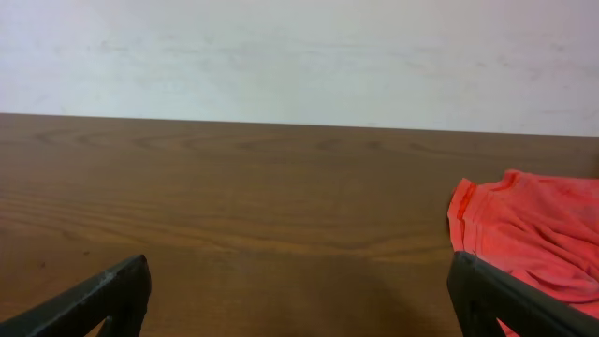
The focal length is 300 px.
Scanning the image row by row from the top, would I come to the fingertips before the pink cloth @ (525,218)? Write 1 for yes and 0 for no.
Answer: 0
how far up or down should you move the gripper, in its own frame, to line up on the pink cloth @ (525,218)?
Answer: down 130 millimetres
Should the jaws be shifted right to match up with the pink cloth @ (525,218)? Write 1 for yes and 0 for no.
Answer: 1
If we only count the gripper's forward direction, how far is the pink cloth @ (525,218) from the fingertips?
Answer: roughly 226 millimetres
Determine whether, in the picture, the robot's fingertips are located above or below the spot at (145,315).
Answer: above
